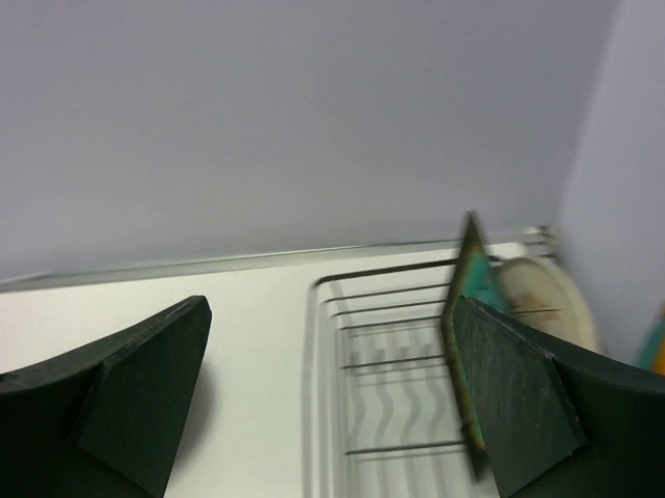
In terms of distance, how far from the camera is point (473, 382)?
0.127 metres

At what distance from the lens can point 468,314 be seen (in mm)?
133

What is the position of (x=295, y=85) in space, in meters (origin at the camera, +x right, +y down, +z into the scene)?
(-0.043, -0.211, 0.532)

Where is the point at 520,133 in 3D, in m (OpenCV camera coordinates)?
(0.265, -0.158, 0.563)

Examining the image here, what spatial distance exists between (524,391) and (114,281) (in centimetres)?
82.1

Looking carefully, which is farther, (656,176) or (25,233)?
(25,233)

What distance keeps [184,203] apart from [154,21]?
29.6 cm

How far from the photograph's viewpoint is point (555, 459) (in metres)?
0.080

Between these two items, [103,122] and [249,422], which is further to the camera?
[103,122]

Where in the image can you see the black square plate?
(451, 342)

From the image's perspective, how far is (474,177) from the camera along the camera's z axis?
2.043 ft

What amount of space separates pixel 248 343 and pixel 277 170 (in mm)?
269

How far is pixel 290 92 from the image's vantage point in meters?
0.540

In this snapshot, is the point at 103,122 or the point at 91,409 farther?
the point at 103,122

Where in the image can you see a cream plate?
[540,296]

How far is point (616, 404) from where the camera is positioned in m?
0.063

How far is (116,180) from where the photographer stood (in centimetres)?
66.8

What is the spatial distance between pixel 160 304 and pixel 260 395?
27.1 centimetres

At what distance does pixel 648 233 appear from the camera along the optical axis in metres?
0.461
